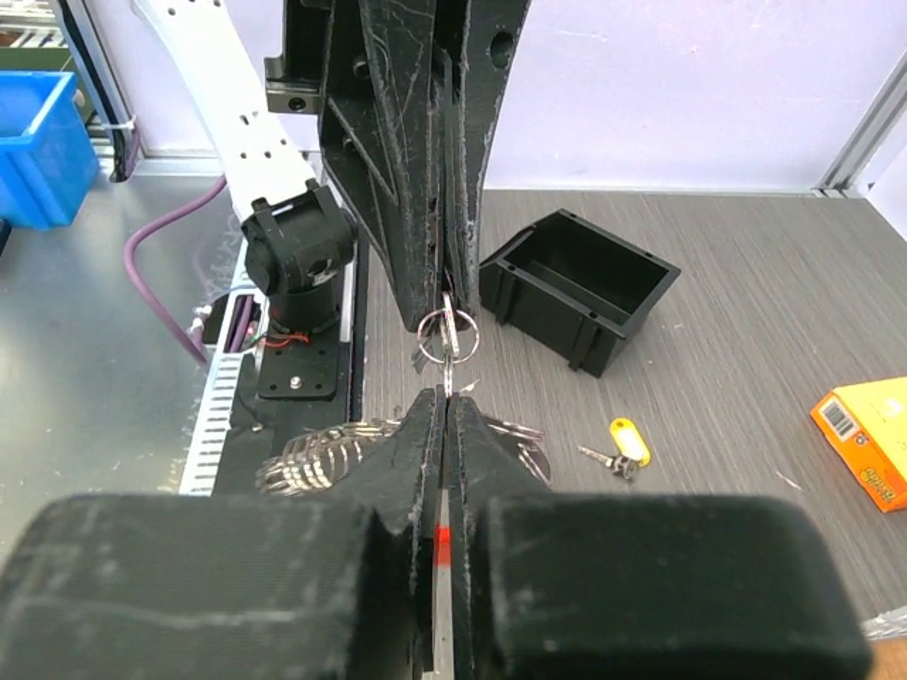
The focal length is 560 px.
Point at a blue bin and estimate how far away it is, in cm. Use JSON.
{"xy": [48, 159], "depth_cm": 58.5}
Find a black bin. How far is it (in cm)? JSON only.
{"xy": [605, 296], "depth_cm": 60.5}
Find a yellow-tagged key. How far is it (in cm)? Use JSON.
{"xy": [625, 432], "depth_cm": 49.7}
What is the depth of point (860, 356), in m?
0.584
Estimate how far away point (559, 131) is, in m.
0.760
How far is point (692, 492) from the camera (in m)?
0.467
